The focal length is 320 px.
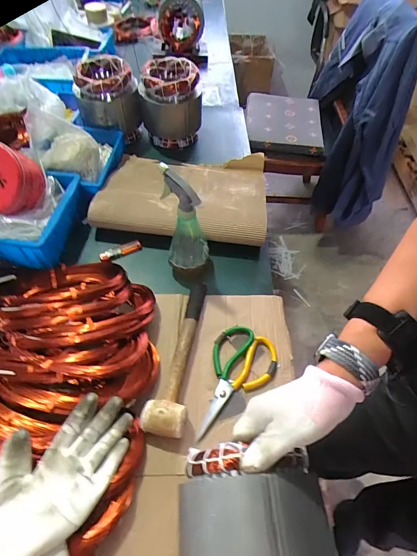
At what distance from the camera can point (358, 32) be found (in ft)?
4.674

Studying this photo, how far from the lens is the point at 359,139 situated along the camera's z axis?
4.221 feet

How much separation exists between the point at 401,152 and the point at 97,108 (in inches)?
80.36

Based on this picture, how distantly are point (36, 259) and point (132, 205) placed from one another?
8.30 inches

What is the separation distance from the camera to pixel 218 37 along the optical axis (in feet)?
5.991

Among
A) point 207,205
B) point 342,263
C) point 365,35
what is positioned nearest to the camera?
point 207,205

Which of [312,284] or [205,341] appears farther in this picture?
[312,284]

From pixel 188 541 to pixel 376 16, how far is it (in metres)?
1.770

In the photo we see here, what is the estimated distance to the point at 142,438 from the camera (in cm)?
45.9

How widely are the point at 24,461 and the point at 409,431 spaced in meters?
0.522

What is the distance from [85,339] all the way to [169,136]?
0.633m

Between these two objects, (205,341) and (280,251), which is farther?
(280,251)

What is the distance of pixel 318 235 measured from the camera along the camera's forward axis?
6.148 feet

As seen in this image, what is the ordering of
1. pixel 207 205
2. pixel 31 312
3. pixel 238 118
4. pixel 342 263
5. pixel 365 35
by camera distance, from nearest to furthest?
pixel 31 312 → pixel 207 205 → pixel 238 118 → pixel 365 35 → pixel 342 263

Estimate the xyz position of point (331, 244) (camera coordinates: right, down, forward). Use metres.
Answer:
(0.704, -0.194, 1.848)

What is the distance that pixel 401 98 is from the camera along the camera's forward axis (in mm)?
1190

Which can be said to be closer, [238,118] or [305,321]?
[238,118]

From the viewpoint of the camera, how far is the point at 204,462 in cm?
33.7

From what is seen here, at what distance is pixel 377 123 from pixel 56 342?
52.80 inches

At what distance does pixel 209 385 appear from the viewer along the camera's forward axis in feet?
1.688

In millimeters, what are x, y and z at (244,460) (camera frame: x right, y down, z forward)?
(35, 178, 315)

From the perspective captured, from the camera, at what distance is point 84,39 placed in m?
1.195

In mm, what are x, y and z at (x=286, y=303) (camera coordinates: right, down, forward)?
(380, 122, 1570)
